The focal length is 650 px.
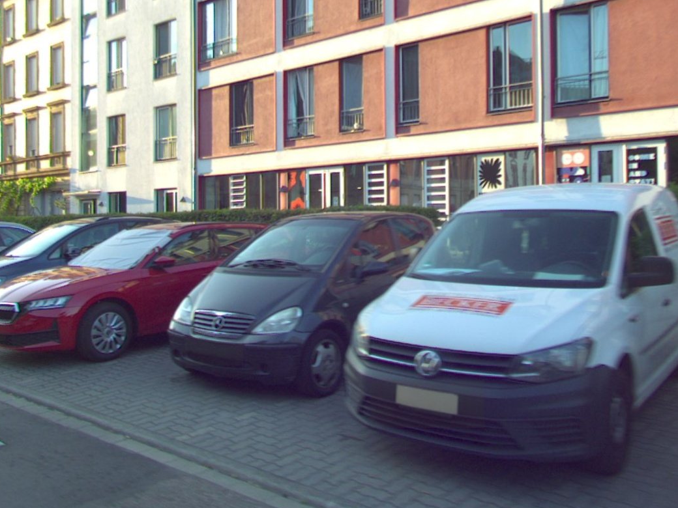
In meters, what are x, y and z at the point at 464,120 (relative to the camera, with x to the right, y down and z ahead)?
(3.57, -3.70, 18.45)

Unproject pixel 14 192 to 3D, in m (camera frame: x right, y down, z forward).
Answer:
(-18.62, -3.43, 36.58)

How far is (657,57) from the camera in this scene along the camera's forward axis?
15213 mm

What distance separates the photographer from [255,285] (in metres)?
5.95

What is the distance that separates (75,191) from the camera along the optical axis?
106ft

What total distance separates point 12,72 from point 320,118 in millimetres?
24513

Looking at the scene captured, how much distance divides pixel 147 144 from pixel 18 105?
1357 centimetres

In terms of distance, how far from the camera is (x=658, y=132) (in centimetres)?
1526

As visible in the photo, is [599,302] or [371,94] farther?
[371,94]

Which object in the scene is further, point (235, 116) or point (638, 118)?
point (235, 116)

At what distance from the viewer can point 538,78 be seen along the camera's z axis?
55.9 ft

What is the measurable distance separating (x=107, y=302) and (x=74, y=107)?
28.4 m

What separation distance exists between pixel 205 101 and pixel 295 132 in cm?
470

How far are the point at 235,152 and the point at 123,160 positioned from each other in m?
7.77

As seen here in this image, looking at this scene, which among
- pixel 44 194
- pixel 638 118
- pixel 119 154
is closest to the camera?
pixel 638 118

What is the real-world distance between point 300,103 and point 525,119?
9445 millimetres

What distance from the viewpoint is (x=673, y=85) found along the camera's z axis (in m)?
15.0

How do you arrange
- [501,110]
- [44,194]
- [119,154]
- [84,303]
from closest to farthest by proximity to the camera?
[84,303], [501,110], [119,154], [44,194]

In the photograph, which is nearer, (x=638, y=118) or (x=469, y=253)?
(x=469, y=253)

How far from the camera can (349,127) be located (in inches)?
844

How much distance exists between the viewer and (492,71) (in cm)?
1819

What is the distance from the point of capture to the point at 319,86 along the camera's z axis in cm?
2186

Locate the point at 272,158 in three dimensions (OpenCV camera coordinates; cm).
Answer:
(-242, -340, 2346)
